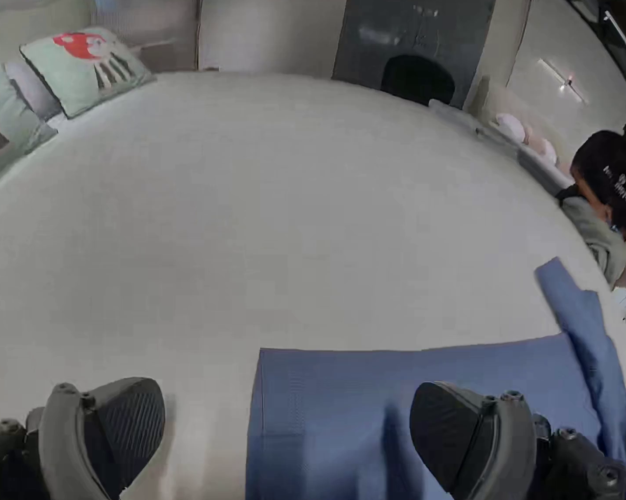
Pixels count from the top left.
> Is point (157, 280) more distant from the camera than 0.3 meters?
No
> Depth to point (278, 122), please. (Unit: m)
0.371 meters
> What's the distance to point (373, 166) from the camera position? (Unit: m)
0.308 meters
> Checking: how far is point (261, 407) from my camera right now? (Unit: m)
0.103 meters
